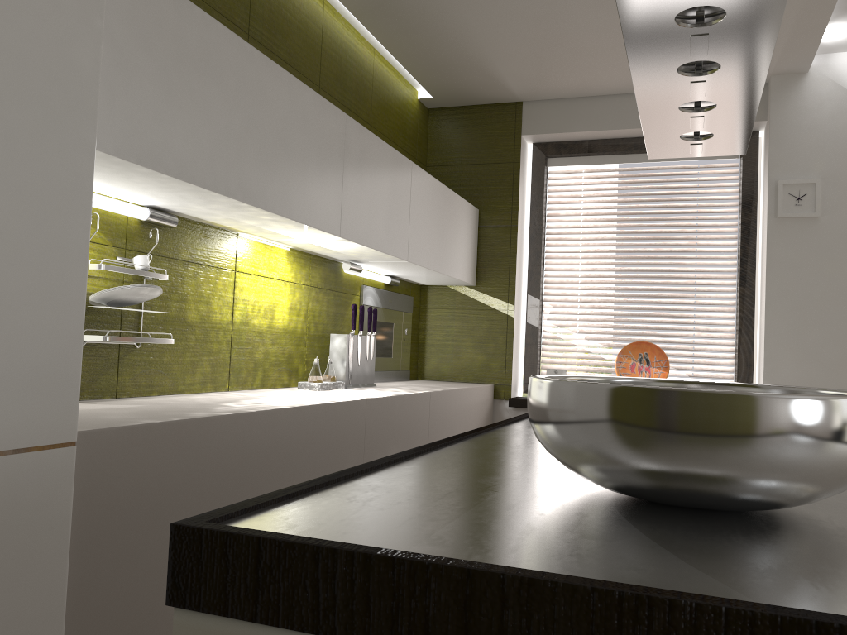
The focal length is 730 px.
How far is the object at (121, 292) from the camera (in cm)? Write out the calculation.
Endpoints: (93, 293), (162, 293)
Physical size ≈ 17.9 cm
Apparent size = 162 − 93 = 69 px
Depth = focal length × physical size / apparent size = 730 × 17.9 / 69 = 189.4 cm
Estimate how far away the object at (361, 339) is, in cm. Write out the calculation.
Endpoints: (360, 306), (360, 365)
Physical size ≈ 25.4 cm
Apparent size = 365 − 306 = 59 px
Depth = focal length × physical size / apparent size = 730 × 25.4 / 59 = 314.3 cm
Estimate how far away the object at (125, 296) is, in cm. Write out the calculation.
Endpoints: (89, 301), (162, 290)
Physical size ≈ 19.3 cm
Apparent size = √((162 − 89)² + (301 − 290)²) = 74 px
Depth = focal length × physical size / apparent size = 730 × 19.3 / 74 = 190.4 cm
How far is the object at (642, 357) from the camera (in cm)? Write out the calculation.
Endpoints: (615, 361), (669, 363)
Physical size ≈ 18.9 cm
Apparent size = √((669 − 615)² + (363 − 361)²) = 54 px
Depth = focal length × physical size / apparent size = 730 × 18.9 / 54 = 255.5 cm
